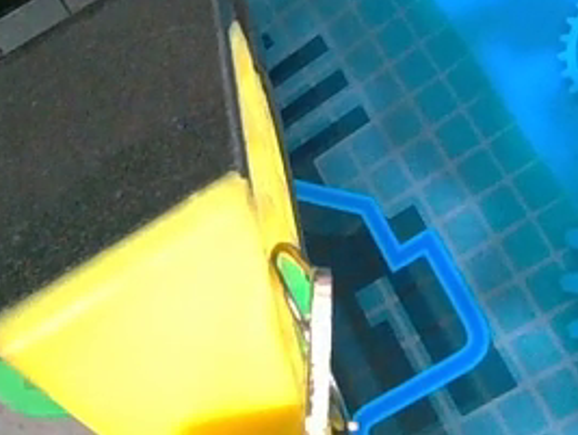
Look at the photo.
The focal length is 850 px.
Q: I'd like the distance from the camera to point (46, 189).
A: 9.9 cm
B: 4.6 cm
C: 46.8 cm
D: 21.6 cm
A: A
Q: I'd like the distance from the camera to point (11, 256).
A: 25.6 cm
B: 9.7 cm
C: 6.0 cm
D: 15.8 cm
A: B
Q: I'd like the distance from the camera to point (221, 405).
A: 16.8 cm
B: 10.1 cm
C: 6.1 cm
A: B
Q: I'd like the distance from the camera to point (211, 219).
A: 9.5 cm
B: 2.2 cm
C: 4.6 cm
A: A
